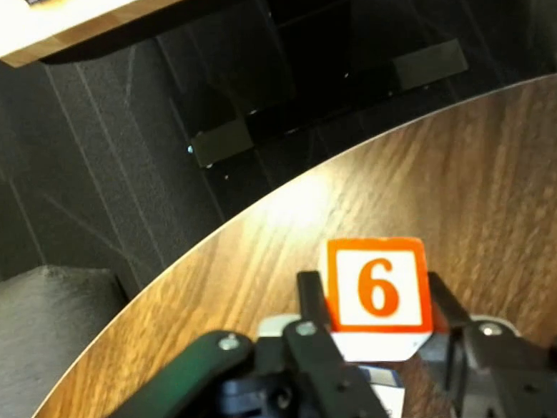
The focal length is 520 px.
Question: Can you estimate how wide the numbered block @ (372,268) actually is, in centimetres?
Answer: 3 centimetres

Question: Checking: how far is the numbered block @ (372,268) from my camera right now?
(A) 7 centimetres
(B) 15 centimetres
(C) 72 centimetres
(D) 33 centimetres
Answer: (B)

